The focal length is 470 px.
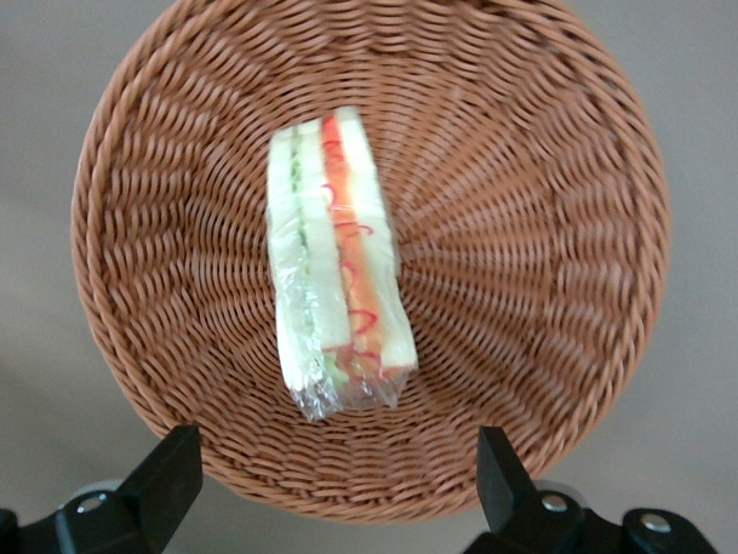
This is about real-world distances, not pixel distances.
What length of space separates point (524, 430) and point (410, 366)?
0.10 meters

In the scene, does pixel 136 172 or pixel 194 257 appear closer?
pixel 136 172

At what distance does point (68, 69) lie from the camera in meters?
0.28

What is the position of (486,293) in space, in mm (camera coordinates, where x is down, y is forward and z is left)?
(10, 273, -69)

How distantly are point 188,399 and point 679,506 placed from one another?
31.8cm

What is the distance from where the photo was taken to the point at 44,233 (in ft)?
0.98

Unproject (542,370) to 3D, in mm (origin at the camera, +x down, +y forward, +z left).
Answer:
(53, 264, -98)

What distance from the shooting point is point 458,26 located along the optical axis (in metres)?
0.22

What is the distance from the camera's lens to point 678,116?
25.2 cm

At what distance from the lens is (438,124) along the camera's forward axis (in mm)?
259

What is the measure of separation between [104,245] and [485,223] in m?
0.20

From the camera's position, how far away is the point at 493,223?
0.27 m

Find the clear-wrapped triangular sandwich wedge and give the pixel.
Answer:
[337,278]

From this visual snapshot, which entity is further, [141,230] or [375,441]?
[375,441]

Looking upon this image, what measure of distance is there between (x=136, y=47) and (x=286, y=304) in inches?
5.39

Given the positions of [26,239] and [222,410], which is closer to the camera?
[222,410]

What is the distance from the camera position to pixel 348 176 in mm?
222

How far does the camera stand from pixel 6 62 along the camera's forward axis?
0.28m
